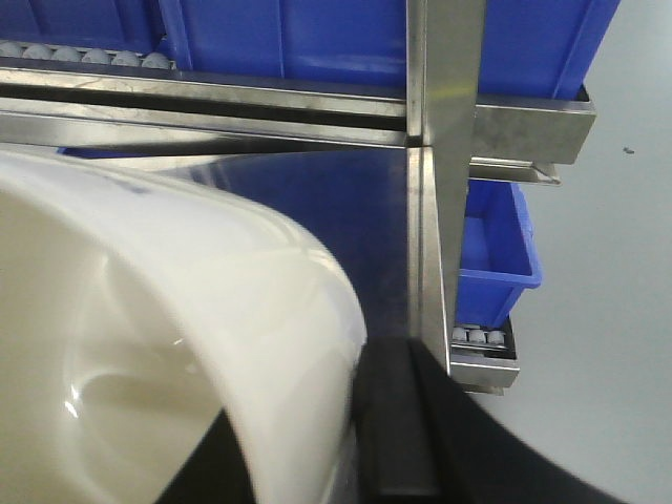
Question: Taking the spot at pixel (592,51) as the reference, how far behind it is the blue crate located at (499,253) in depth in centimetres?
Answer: 56.9 cm

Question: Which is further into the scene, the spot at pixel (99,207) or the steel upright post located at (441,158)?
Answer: the steel upright post located at (441,158)

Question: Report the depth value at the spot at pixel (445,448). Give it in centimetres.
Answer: 7.6 cm

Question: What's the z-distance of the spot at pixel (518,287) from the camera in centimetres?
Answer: 91.7 cm

